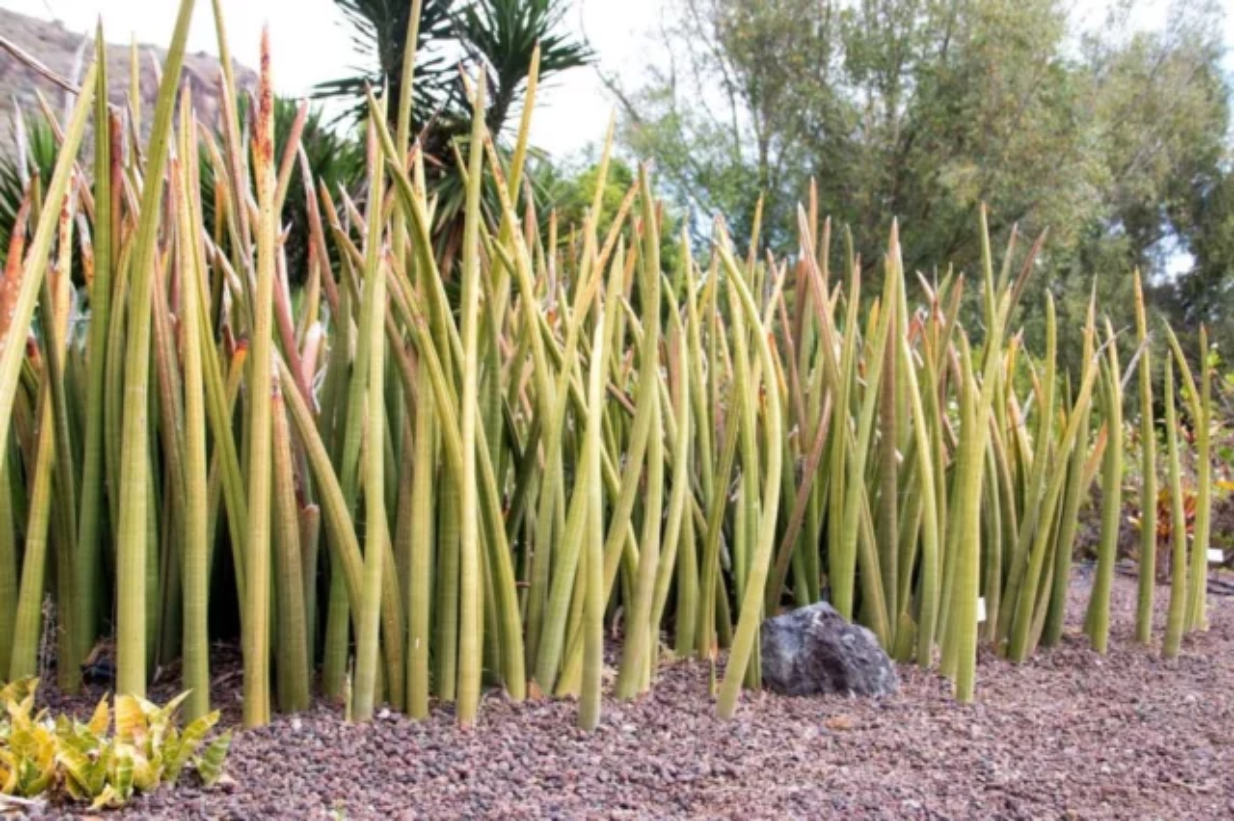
3D dist the dark volcanic rock at pixel (824,656) to the spot at pixel (101,463): 176 cm
the dark volcanic rock camera range: 409 cm
the spot at pixel (348,453) / the spot at pixel (101,365) distance: 53 cm
the spot at pixel (101,463) depth from viewpoint: 350 cm
estimated depth of the spot at pixel (101,365): 343 cm
viewer distance to the spot at pixel (348,453): 352 cm
the spot at pixel (508,683) observed depth: 365 cm
